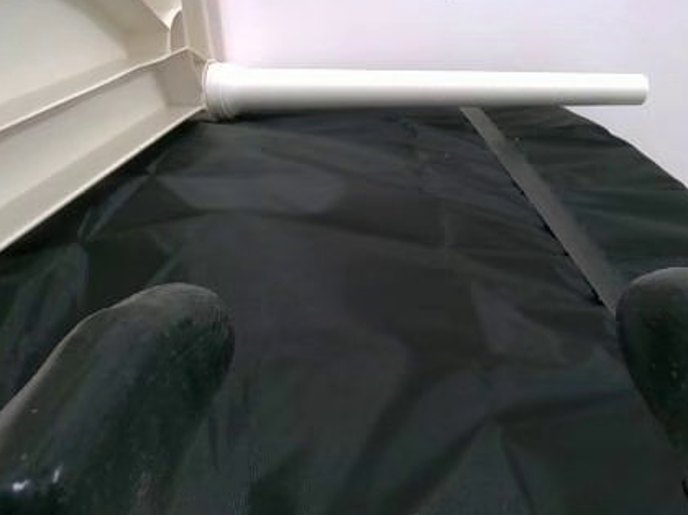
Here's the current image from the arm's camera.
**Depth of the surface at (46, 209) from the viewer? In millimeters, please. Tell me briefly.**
Roughly 337 millimetres.

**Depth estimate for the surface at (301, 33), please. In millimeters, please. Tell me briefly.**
597 millimetres from the camera.

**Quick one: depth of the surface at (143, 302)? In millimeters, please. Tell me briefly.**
87 millimetres from the camera.

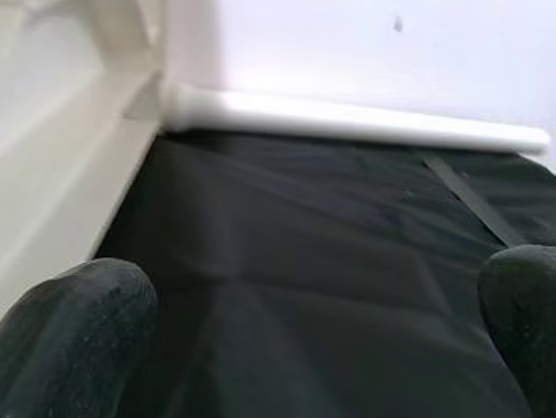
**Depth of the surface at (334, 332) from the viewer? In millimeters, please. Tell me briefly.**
Roughly 228 millimetres.

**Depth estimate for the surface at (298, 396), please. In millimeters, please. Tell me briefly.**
191 millimetres from the camera.

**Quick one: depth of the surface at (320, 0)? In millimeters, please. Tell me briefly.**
516 millimetres from the camera.

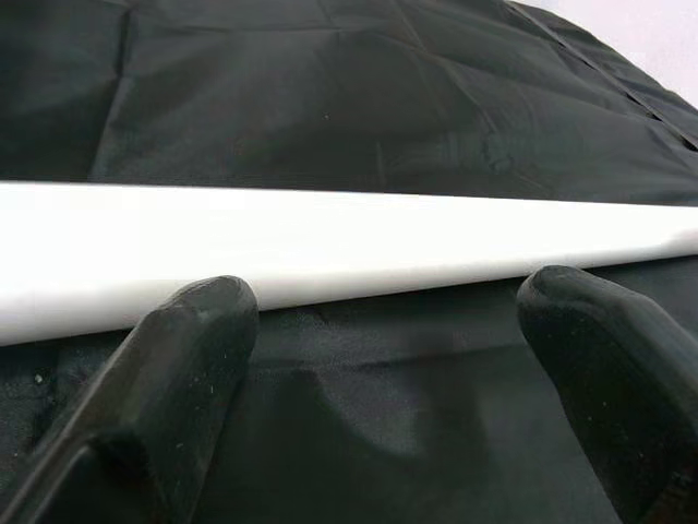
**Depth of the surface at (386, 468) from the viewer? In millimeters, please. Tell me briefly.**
Roughly 108 millimetres.

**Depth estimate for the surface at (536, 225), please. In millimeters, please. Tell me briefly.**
149 millimetres from the camera.

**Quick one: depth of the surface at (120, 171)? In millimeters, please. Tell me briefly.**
137 millimetres from the camera.

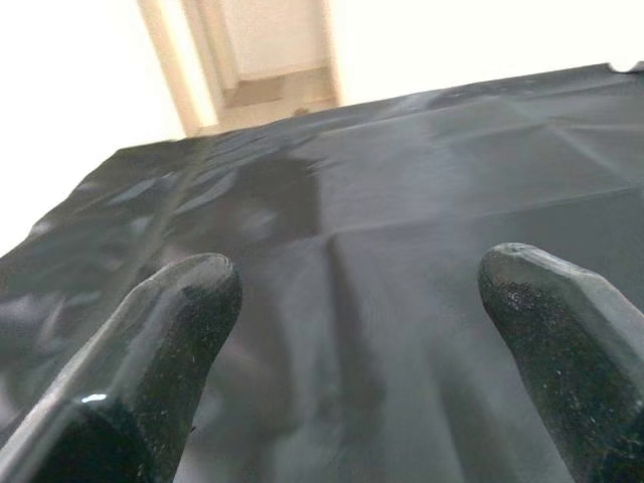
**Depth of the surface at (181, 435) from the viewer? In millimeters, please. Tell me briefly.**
Roughly 71 millimetres.

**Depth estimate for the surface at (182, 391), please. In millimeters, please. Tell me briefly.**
69 millimetres from the camera.

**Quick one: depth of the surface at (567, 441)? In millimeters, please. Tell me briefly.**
71 millimetres from the camera.

